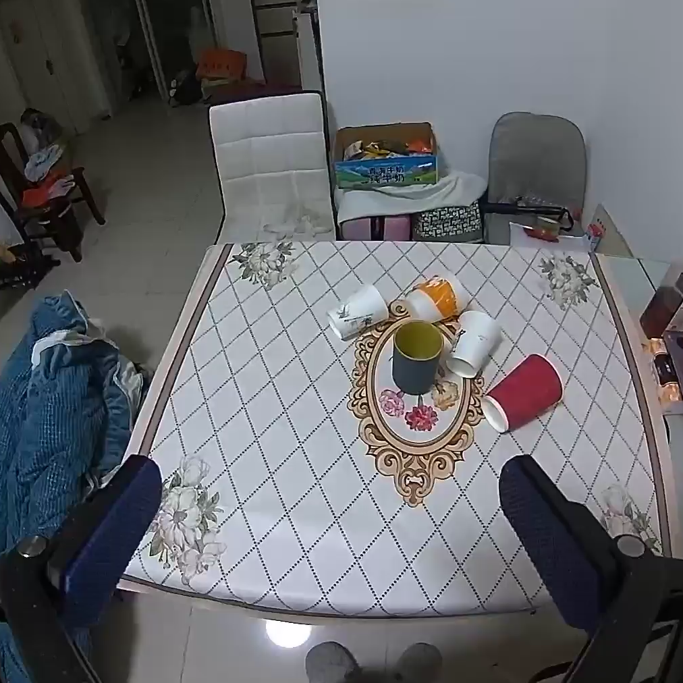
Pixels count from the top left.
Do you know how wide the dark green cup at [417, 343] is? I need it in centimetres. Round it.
roughly 6 centimetres
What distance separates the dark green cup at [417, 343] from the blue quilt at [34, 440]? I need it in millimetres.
968 millimetres or so.
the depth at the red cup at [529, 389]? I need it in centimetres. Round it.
I'd say 54 centimetres.
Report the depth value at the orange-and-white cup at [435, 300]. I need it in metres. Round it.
It's roughly 0.66 metres from the lens.
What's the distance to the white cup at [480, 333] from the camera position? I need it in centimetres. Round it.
Around 61 centimetres.
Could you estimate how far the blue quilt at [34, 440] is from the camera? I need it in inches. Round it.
I'd estimate 34 inches.
